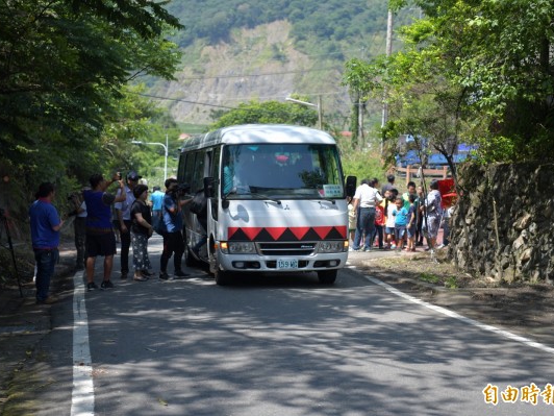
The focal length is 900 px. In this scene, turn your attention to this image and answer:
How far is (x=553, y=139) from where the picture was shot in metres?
14.6

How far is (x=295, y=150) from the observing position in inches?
595

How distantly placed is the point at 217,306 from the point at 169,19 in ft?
13.2

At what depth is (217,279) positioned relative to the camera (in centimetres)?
1513

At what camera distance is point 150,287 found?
15095 millimetres

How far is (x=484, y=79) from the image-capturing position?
14.3 m

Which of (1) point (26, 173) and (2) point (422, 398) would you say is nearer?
(2) point (422, 398)

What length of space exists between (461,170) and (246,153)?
5371mm

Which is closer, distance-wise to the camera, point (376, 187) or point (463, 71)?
point (463, 71)

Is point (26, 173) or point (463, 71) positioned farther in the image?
point (26, 173)

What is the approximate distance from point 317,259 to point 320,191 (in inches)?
45.6

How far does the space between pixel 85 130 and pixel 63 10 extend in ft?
7.77

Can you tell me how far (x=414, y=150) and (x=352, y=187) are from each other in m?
8.40

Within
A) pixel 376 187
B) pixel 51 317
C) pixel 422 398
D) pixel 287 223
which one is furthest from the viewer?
pixel 376 187

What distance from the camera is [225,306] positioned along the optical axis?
12.6 m

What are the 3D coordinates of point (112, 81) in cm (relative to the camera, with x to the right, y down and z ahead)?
(-239, -184, 1307)

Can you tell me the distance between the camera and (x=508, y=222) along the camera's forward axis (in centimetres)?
1541

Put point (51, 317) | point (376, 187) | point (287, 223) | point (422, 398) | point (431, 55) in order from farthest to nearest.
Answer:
point (376, 187) > point (431, 55) > point (287, 223) > point (51, 317) > point (422, 398)

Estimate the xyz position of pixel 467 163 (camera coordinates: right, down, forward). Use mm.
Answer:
(3768, -888, 17887)

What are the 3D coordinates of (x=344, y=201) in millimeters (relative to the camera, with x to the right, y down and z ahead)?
(1126, -105, 15089)

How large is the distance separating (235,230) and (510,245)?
4.65 meters

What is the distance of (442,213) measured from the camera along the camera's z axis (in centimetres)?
2282

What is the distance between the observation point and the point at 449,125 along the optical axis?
801 inches
